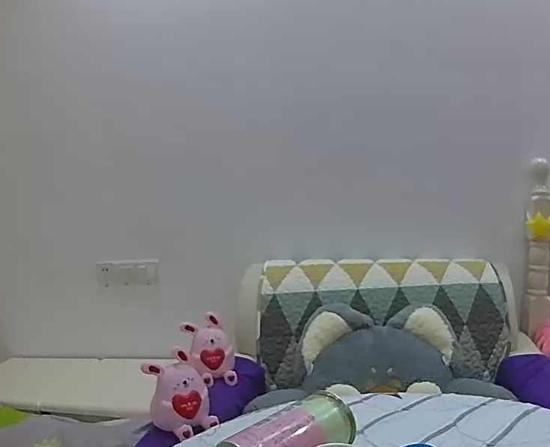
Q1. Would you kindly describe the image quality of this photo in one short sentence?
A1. The image is somewhat soft and grainy, with fine details smoothed over.

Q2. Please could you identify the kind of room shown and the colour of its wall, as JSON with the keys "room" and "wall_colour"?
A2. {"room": "bedroom", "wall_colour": "pale grey-white"}

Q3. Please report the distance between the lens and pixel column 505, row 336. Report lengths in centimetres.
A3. 104.6 cm

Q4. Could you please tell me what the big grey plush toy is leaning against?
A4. A diamond-patterned quilted headboard

